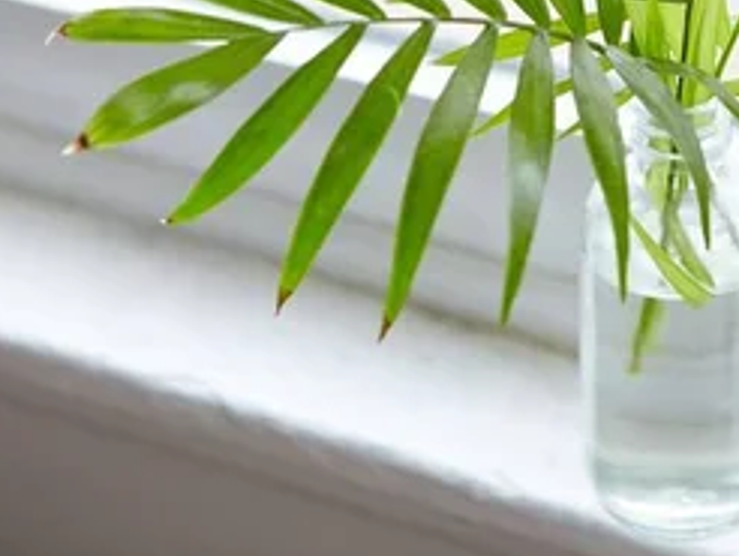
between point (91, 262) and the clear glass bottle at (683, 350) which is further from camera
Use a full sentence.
Between the clear glass bottle at (683, 350) and point (91, 262), the one that lies farther from the camera is point (91, 262).
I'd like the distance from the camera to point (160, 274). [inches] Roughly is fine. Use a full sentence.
Relative to the camera, point (160, 274) sits at a depth of 57 in.
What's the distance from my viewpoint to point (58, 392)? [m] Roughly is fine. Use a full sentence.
From the lens, point (58, 392) is about 1.39 m away.
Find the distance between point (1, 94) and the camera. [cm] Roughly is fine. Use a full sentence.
Point (1, 94) sits 149 cm from the camera.
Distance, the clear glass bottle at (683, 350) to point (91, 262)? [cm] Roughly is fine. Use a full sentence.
Between the clear glass bottle at (683, 350) and point (91, 262), the distance is 30 cm.
